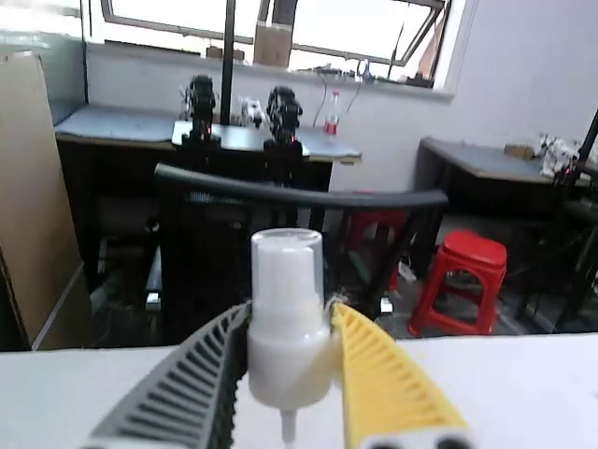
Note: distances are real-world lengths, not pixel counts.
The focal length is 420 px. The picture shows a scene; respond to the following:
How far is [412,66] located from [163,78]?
46.99 inches

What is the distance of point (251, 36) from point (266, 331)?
192.5 cm

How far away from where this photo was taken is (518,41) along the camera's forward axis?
2.061 m

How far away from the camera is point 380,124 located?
213.6cm

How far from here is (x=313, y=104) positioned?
2020mm

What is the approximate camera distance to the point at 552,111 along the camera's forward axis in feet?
7.445

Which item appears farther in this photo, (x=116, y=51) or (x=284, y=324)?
(x=116, y=51)

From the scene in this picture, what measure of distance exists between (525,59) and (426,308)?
4.538ft

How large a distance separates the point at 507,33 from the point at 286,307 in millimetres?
2369

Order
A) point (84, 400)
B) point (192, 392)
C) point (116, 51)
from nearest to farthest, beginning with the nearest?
point (192, 392)
point (84, 400)
point (116, 51)

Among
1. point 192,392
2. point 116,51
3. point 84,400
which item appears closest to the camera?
point 192,392

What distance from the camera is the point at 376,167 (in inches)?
88.05

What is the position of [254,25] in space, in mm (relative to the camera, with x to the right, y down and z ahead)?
(-151, -831, 1829)

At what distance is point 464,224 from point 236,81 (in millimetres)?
1349

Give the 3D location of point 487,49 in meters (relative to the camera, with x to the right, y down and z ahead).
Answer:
(0.951, -0.820, 2.054)

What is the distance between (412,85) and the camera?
6.940ft

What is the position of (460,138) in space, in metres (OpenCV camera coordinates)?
(0.899, -0.426, 2.249)

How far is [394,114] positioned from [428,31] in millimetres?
412

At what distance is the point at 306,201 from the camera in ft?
1.946

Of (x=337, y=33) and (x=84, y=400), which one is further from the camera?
(x=337, y=33)

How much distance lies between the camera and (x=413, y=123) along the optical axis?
216.6 cm

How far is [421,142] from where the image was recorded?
221.7 centimetres

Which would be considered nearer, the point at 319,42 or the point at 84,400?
the point at 84,400
